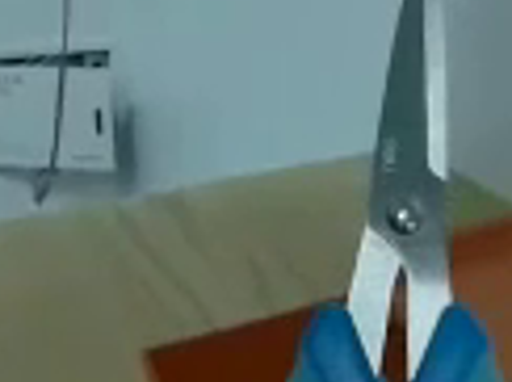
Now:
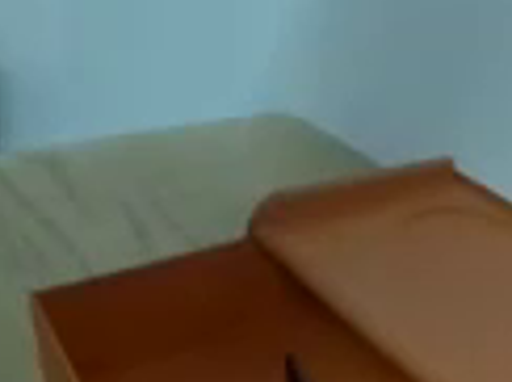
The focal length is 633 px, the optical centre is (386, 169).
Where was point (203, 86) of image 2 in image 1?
[328, 122]
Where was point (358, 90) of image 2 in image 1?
[481, 127]
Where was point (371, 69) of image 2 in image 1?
[493, 105]
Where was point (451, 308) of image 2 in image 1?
out of view
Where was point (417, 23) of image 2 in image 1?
out of view
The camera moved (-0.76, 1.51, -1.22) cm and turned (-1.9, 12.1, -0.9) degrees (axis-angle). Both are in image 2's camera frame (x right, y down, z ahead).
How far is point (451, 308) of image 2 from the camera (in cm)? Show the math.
Same point in image 1: out of view, so can't triangulate
Depth by eye ≈ 26.5 cm
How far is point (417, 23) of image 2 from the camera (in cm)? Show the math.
Same point in image 1: out of view, so can't triangulate
Depth by eye ≈ 47.9 cm
